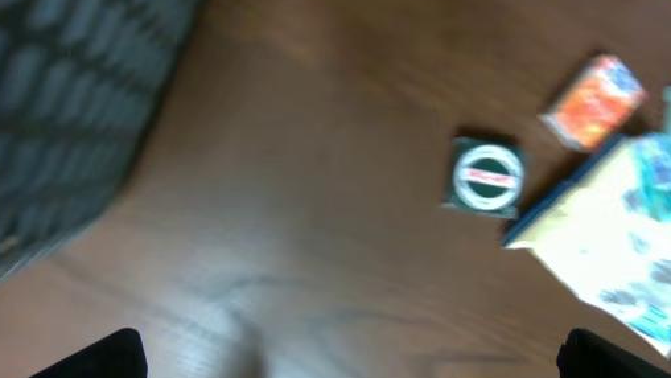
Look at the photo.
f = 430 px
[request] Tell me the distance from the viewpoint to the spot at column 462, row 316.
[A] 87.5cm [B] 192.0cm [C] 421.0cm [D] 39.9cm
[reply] [D]
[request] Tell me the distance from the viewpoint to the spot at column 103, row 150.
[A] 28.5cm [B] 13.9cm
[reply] [A]
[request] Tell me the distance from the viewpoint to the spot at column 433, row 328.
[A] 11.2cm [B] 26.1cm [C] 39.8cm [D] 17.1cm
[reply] [C]
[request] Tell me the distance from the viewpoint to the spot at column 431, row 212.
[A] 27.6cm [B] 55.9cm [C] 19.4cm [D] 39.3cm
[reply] [D]
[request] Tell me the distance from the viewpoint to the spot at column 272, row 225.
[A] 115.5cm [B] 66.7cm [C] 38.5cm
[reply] [C]
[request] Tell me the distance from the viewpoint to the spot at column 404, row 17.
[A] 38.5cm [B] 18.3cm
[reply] [A]
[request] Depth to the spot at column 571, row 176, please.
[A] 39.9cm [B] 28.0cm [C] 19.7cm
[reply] [A]
